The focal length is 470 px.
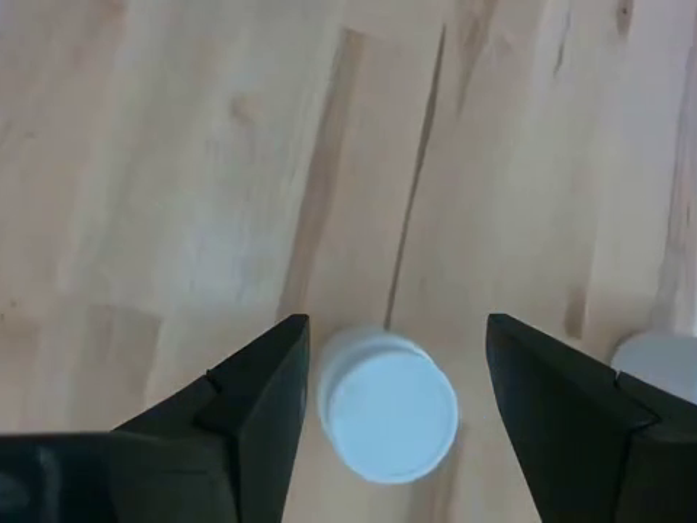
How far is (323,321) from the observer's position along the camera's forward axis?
0.20 m

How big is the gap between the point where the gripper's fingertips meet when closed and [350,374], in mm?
26

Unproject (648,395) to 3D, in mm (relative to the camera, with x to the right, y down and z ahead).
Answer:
(42, 19, 65)

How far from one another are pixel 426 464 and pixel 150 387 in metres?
0.12

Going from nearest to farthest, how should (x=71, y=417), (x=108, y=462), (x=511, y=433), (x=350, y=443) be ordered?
(x=108, y=462), (x=511, y=433), (x=350, y=443), (x=71, y=417)

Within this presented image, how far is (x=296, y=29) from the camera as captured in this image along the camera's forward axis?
0.667 feet

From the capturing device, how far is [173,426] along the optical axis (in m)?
0.06

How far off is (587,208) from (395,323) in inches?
4.01

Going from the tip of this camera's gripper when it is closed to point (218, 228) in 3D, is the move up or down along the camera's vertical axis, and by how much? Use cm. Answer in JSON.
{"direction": "up", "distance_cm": 3.1}

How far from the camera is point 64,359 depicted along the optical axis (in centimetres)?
18.8

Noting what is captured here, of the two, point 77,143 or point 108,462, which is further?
point 77,143

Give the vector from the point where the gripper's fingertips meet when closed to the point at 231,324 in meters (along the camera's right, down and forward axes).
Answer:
(-0.062, 0.008, 0.085)

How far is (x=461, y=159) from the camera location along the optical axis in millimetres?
206

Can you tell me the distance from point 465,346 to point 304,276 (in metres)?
0.07

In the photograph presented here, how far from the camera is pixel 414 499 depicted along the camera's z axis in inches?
7.74

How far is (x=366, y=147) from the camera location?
20.3 cm

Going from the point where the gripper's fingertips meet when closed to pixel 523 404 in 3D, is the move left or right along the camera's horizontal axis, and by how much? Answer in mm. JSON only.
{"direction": "right", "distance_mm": 18}

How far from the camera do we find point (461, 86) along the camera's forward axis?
0.21 m

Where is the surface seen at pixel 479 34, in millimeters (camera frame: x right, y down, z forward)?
(60, -103, 210)

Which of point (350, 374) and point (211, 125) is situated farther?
point (211, 125)

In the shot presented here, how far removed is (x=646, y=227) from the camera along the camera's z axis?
0.694 feet

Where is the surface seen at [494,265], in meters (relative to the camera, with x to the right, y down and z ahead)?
(0.064, 0.002, 0.205)

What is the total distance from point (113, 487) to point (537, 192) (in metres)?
0.20

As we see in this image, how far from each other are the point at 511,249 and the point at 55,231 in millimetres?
189

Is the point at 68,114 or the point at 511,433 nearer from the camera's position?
the point at 511,433

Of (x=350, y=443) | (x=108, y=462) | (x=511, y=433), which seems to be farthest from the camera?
(x=350, y=443)

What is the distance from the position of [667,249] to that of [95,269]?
0.25m
